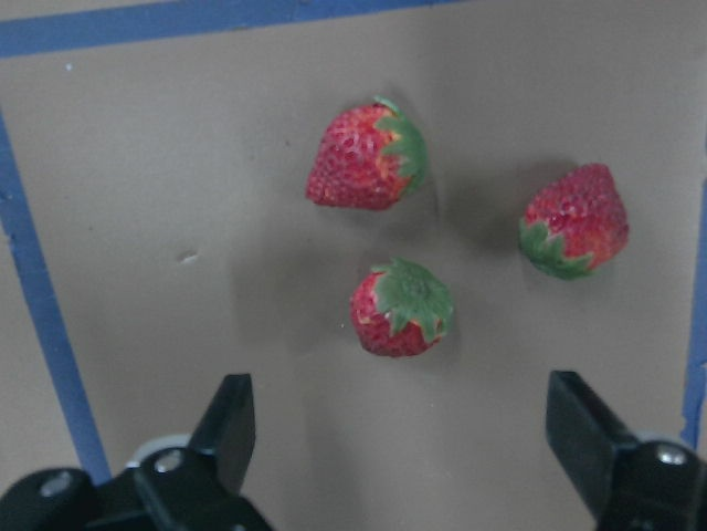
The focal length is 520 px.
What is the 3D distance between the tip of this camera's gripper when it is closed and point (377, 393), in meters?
0.04

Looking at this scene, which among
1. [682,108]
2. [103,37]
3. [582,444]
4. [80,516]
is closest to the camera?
[80,516]

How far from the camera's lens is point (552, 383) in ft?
0.47

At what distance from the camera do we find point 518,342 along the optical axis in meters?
0.20

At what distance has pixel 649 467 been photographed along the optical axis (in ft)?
0.32

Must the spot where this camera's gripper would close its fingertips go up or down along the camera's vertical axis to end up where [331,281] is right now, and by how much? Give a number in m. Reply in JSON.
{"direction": "up", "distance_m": 0.033}

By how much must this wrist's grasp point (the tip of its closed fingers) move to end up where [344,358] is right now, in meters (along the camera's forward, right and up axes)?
(0.031, -0.018, 0.004)

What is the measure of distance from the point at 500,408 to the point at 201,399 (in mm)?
114

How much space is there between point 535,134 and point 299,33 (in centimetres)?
8.3

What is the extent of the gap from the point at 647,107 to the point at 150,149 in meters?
0.16

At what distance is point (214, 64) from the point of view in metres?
0.16

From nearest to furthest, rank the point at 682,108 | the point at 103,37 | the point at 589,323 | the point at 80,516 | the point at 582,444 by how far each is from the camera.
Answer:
1. the point at 80,516
2. the point at 582,444
3. the point at 103,37
4. the point at 682,108
5. the point at 589,323

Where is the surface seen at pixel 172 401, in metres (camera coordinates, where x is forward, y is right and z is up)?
(0.187, -0.069, -0.050)

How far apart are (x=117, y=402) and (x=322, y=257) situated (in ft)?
0.30

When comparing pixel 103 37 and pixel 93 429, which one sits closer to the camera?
pixel 103 37

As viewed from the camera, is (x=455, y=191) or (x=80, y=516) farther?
(x=455, y=191)

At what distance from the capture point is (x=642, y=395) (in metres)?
0.21

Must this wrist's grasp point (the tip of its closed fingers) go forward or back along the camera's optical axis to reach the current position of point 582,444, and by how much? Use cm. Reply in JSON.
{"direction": "back", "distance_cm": 3.7}

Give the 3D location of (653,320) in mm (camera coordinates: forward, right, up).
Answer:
(199, 112, -22)

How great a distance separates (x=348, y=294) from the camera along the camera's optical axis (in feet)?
0.60

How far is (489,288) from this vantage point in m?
0.19

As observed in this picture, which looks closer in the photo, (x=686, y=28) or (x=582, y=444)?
(x=582, y=444)

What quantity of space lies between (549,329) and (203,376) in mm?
129

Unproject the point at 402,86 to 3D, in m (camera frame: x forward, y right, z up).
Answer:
(0.164, 0.013, 0.056)

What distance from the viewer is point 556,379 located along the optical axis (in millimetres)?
141

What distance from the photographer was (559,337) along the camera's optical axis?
0.20 meters

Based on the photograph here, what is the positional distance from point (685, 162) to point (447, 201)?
8.6 centimetres
